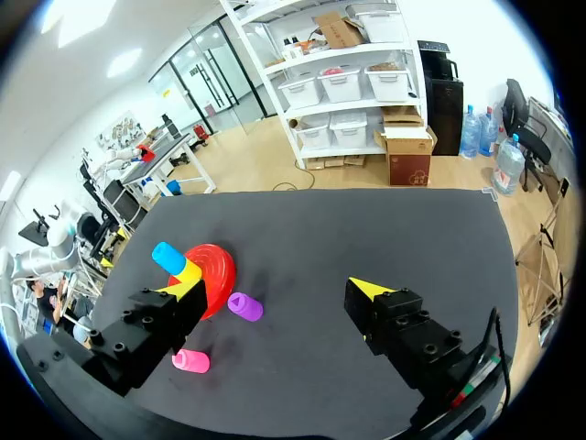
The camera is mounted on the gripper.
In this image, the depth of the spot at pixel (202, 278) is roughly 34.2 centimetres.
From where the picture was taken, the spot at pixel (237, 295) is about 26.0 centimetres away.
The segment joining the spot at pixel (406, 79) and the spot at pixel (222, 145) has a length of 312.0 centimetres.
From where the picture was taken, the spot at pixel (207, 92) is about 352.7 centimetres away.
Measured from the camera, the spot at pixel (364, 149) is 144.4 centimetres away.
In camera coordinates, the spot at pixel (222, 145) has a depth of 327.7 centimetres.
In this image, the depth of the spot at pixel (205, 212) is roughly 53.6 centimetres.
